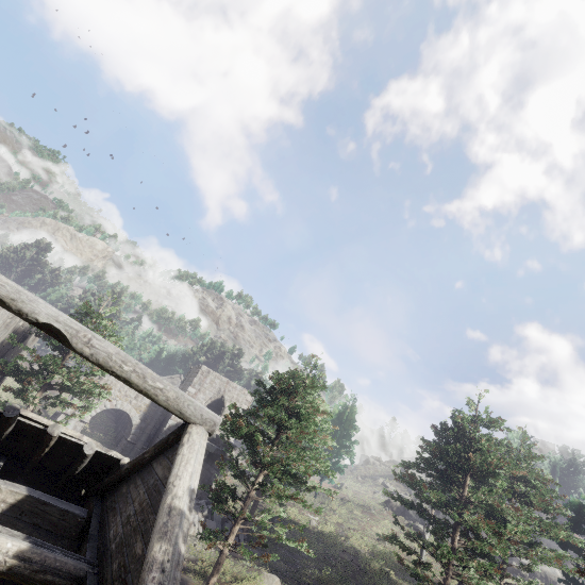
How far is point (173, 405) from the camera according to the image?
22.4ft

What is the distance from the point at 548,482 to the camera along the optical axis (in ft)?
65.1

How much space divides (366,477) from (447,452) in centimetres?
6742

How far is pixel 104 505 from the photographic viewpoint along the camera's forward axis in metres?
8.16

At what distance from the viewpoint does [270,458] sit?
13.7m

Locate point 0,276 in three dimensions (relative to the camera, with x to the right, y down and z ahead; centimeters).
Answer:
(-514, -30, 631)

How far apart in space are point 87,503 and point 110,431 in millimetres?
37651

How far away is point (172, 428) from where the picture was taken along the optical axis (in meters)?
29.8

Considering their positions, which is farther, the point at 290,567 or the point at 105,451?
the point at 290,567

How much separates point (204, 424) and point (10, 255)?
236 feet

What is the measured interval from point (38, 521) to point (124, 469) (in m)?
1.61

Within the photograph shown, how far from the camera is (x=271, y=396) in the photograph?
16.1 metres

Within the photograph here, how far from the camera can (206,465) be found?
1149 inches

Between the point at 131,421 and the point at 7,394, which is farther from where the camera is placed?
the point at 7,394

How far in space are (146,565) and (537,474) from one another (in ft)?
78.2

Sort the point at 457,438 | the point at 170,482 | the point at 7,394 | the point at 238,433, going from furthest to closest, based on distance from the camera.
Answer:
the point at 7,394 → the point at 457,438 → the point at 238,433 → the point at 170,482

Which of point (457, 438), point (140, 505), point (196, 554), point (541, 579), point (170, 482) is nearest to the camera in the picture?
point (170, 482)

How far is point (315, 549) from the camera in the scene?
23090mm

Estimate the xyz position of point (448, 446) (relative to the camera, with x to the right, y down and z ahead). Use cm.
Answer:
(801, 784, 1726)

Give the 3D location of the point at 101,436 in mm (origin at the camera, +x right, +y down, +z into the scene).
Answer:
(-19945, 15129, 37623)

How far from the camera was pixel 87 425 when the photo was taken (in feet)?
127

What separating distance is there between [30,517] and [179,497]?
13.8ft

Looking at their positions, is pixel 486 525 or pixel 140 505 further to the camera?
pixel 486 525
